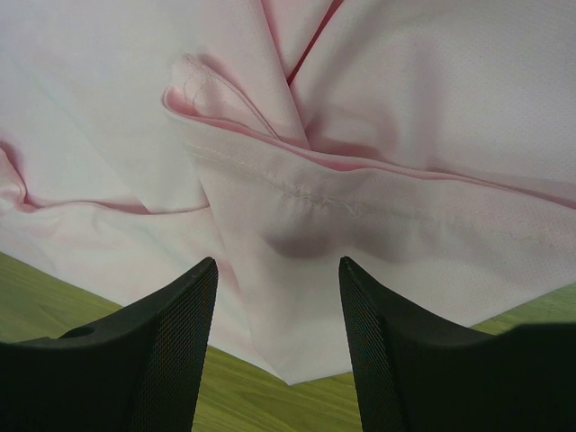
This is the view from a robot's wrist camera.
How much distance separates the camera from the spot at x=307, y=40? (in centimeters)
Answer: around 14.9 cm
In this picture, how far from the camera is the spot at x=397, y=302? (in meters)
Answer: around 0.094 m
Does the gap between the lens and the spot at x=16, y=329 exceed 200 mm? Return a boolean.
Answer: true
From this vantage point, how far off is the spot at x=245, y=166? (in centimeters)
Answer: around 15.9 cm
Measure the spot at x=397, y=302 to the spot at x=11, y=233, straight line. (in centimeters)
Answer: around 33.5 cm
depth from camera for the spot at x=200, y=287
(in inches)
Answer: around 4.8 in
